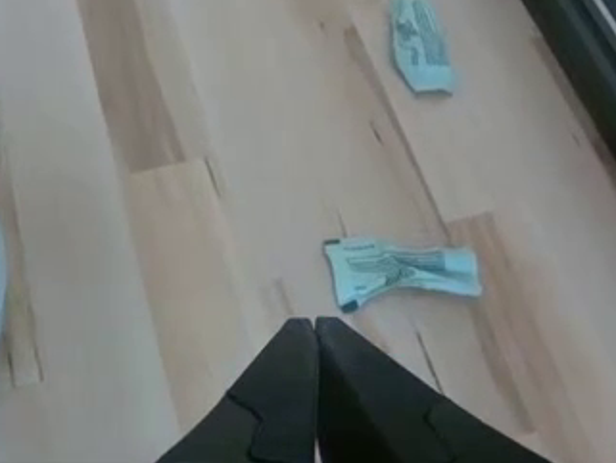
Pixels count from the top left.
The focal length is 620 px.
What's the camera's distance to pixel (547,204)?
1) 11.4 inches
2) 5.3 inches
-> 1) 11.4 inches
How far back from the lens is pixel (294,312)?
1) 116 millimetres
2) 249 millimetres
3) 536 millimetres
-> 2) 249 millimetres
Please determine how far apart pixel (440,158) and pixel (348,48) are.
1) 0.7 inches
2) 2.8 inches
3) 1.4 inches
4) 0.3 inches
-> 2) 2.8 inches
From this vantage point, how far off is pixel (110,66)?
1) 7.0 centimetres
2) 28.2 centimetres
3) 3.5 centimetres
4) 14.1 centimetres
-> 2) 28.2 centimetres
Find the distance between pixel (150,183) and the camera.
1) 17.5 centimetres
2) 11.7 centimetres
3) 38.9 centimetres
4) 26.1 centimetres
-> 4) 26.1 centimetres
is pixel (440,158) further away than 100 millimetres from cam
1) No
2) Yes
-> 2) Yes
